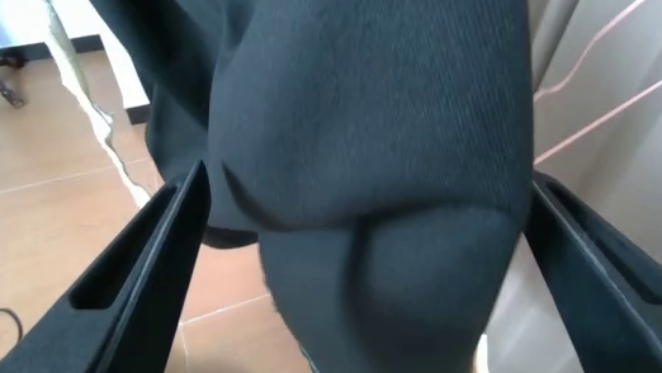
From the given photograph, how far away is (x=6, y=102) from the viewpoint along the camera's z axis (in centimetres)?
201.2

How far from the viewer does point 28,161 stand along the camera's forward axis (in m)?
1.715

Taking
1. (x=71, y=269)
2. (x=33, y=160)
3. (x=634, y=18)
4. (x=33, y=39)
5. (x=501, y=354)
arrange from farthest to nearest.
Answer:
(x=33, y=39)
(x=33, y=160)
(x=71, y=269)
(x=501, y=354)
(x=634, y=18)

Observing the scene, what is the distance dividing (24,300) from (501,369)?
4.791 ft

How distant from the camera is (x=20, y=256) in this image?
1.372m

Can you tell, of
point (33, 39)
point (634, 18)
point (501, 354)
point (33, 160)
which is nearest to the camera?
point (634, 18)

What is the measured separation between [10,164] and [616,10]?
2.097 meters

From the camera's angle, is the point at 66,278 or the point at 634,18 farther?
the point at 66,278

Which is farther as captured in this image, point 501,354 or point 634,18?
point 501,354

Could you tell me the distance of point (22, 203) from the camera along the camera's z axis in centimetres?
154.7

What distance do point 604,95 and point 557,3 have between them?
0.170m

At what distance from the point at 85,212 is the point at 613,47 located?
1670 millimetres

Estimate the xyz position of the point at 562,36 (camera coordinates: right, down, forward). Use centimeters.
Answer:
(38.5, -25.0, 68.1)

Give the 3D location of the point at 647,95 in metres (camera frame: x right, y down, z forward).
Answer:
(0.461, -0.132, 0.592)

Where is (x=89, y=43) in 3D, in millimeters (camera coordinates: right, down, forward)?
(-1376, -811, 2302)

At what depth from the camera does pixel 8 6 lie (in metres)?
2.059

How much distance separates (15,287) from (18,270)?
0.067 metres

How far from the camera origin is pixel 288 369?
1165mm

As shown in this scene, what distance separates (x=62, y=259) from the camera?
1.374 m

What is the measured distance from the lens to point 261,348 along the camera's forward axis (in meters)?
1.206

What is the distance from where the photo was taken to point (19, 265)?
1.347 m

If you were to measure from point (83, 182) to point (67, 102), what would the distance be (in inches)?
25.34

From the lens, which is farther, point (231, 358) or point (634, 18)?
point (231, 358)
